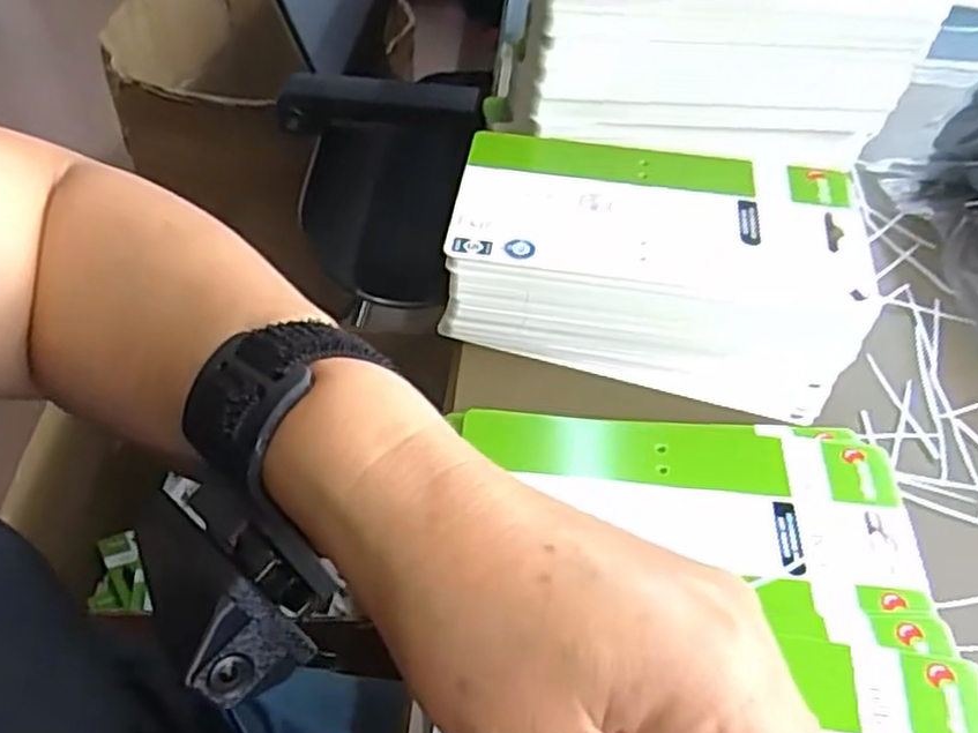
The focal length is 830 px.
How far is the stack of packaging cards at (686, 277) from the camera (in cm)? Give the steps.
Opposite edges: (443, 242), (880, 305)
Real span ≈ 21.1 cm
Span in pixels = sqrt((880 - 443)^2 + (305 - 242)^2) = 442 px
Depth = focal length * real span / span in pixels = 830 * 21.1 / 442 = 39.6 cm
